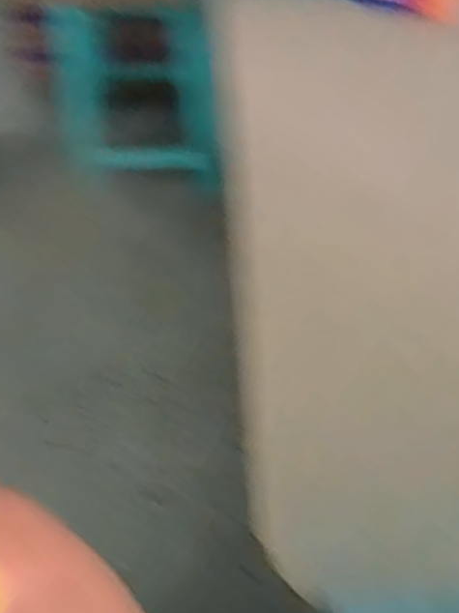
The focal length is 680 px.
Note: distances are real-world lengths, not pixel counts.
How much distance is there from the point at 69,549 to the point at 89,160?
1.689 meters

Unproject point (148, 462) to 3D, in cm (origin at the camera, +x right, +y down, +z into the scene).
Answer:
(-17.2, 32.7, 148.2)

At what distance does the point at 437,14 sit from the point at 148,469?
1.041m

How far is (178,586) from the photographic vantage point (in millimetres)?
1333

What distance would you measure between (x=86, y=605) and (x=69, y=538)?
2.8 cm

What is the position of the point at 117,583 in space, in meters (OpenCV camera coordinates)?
(-0.049, 0.120, 0.310)

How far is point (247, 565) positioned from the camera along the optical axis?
1.286 metres

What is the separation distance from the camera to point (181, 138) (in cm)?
169.4

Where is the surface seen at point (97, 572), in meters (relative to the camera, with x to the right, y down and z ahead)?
(-0.057, 0.113, 0.303)

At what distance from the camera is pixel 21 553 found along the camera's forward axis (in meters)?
0.285

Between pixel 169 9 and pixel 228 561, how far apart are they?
1.257 metres

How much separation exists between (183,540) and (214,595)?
0.126 meters

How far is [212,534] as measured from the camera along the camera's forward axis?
1353 mm

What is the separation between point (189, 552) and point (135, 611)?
1.101 meters

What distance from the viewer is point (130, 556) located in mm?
1405

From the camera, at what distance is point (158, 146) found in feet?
5.896

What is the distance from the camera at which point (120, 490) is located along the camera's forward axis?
148.2 centimetres

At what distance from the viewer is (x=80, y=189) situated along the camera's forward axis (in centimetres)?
175.1
